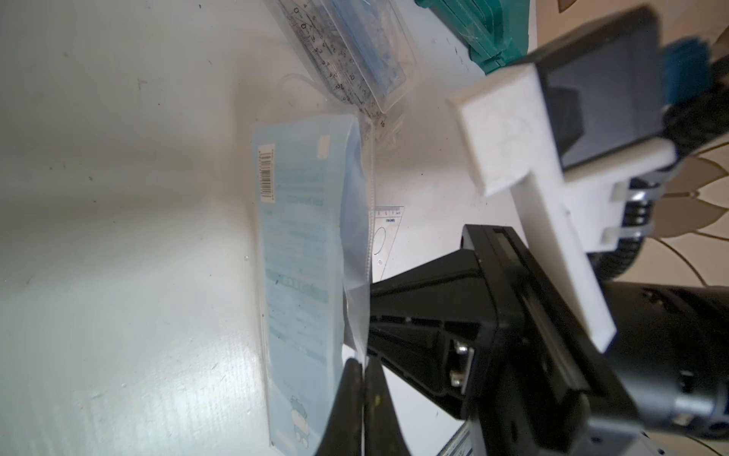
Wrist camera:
**Question:** Need to know how much deeper pixel (406, 187) is than pixel (106, 359). I need it in meters. Tell me briefly.
**Answer:** How much farther pixel (406, 187) is than pixel (106, 359) from the camera: 0.147 meters.

**Question:** Need to know how much deeper pixel (168, 285) is than pixel (481, 371). I need it in meters. Tell me briefly.
**Answer:** How much farther pixel (168, 285) is than pixel (481, 371) from the camera: 0.046 meters.

**Question:** Need to know how much deeper pixel (171, 331) is than pixel (531, 107). I need it in meters. Tell me briefly.
**Answer:** How much farther pixel (171, 331) is than pixel (531, 107) from the camera: 0.076 meters.

**Question:** In this picture, how far from the camera is pixel (385, 420), in meters? Tell me briefly.
**Answer:** In camera coordinates, pixel (385, 420) has a depth of 0.066 meters.

